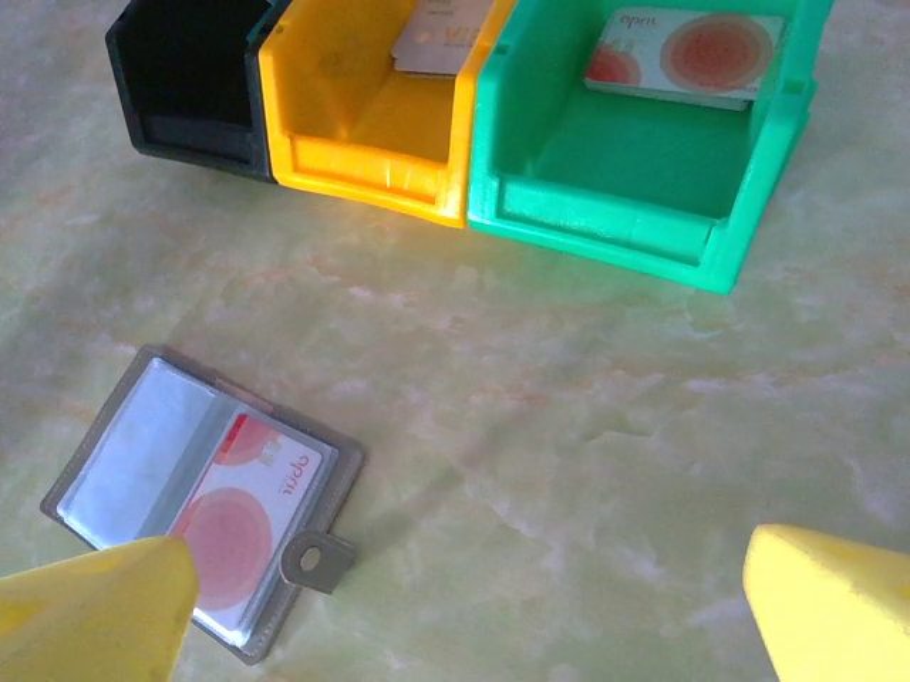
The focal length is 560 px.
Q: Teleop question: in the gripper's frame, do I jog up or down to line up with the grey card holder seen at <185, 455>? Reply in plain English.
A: In the gripper frame, pointing straight at the grey card holder seen at <185, 455> requires the gripper to move down.
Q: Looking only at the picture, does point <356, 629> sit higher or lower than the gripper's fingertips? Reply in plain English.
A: In the picture, point <356, 629> appears lower than the gripper's fingertips.
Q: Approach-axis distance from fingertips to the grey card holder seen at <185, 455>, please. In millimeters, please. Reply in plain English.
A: Along the gripper's pointing direction, the grey card holder seen at <185, 455> lies ahead of the fingertips by 161 mm.
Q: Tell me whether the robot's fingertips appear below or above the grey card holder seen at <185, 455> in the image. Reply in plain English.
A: In the image, the robot's fingertips are below the grey card holder seen at <185, 455>.
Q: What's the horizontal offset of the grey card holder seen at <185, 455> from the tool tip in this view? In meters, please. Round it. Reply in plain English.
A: In the left-right direction, the grey card holder seen at <185, 455> is displaced from the claw by 0.14 m to the left.
